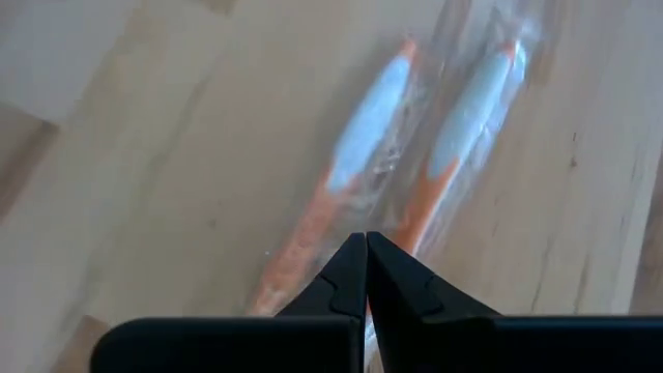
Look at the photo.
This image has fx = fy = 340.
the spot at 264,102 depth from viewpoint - 13.0cm.
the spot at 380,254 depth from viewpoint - 8.6cm.
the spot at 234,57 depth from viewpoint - 13.5cm.
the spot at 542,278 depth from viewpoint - 11.6cm.
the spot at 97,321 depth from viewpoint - 11.2cm.
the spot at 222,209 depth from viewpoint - 12.1cm.
